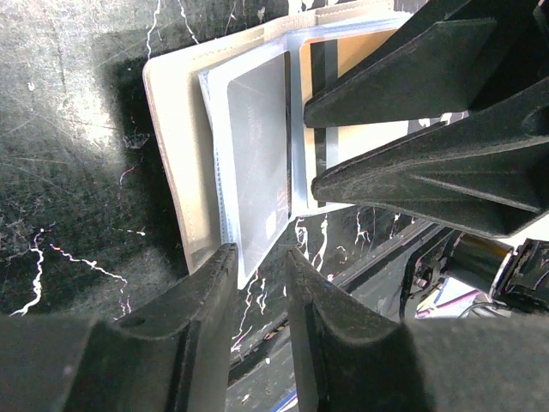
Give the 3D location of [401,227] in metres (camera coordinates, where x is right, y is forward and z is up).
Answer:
(0.115, 0.339, -0.020)

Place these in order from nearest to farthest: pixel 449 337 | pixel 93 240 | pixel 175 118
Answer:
pixel 449 337 → pixel 175 118 → pixel 93 240

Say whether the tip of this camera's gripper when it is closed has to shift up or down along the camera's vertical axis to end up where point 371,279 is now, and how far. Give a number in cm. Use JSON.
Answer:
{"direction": "down", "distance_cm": 4.7}

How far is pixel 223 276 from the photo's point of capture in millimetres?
111

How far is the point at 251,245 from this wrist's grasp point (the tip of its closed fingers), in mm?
10

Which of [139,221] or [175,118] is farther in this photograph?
[139,221]

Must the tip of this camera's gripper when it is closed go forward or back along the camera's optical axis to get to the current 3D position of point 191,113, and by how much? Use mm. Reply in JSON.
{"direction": "back", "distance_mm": 31}

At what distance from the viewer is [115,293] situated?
15.1cm

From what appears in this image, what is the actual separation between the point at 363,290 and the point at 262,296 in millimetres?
140

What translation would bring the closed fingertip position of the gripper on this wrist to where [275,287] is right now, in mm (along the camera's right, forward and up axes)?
(7, 82, -31)

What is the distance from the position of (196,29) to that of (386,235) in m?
0.242

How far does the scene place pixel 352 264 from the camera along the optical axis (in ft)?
0.971

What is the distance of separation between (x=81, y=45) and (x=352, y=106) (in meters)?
0.106

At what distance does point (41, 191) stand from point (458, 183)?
0.142 metres

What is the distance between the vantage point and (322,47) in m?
0.161

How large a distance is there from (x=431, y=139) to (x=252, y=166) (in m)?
0.064

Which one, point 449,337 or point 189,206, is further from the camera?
point 189,206

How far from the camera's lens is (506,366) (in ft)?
0.102

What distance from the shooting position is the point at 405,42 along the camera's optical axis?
140 millimetres

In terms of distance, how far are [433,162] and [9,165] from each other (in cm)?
13.6

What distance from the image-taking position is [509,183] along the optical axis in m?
0.133

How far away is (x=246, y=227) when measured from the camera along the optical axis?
0.150 metres

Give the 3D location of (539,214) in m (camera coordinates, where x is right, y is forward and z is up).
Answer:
(0.094, 0.132, -0.003)

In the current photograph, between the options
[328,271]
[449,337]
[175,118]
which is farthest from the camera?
[328,271]

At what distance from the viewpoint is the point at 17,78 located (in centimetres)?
10.3

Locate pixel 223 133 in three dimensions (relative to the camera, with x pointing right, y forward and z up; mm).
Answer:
(-17, 121, 24)

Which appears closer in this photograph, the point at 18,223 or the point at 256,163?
the point at 18,223
